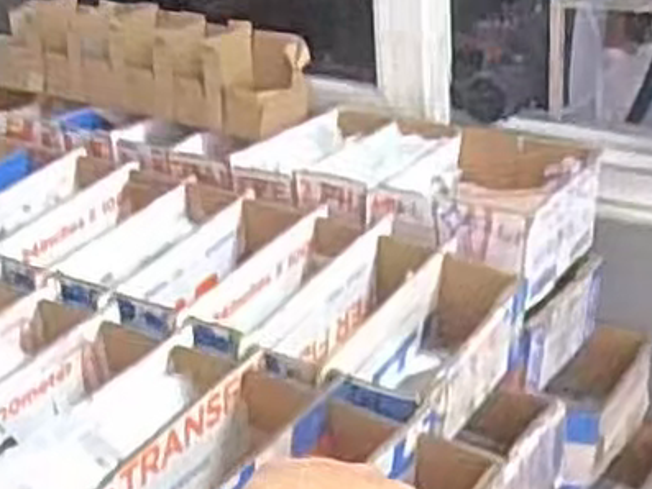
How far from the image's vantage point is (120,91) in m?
1.066

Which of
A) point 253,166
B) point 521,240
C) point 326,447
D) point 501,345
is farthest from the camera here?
point 253,166

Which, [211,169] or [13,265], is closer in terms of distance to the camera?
[13,265]

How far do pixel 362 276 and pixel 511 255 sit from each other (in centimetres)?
11.3

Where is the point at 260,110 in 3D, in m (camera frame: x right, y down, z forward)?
(-0.057, -0.115, 0.989)

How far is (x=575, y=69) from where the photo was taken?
44.41 inches

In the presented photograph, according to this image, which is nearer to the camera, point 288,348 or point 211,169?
point 288,348

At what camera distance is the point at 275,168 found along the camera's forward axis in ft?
3.173

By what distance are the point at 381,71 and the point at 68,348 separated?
1.438 ft

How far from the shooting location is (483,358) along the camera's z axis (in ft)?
2.408

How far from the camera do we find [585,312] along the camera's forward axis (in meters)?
0.952

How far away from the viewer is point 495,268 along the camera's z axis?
2.751ft

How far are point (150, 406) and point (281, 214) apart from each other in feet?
0.845

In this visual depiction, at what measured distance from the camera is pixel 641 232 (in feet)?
3.210

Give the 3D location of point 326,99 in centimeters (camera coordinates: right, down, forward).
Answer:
(0.0, -13.5, 107.6)

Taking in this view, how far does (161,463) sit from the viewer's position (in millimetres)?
650

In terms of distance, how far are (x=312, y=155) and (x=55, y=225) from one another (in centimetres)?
22.5

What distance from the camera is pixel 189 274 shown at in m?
0.862

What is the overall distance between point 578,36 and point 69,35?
485 millimetres

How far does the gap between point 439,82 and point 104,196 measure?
12.43 inches

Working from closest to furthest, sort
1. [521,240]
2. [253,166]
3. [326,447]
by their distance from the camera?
[326,447] → [521,240] → [253,166]

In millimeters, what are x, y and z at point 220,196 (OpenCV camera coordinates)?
(-89, -41, 965)

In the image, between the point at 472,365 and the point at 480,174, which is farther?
the point at 480,174
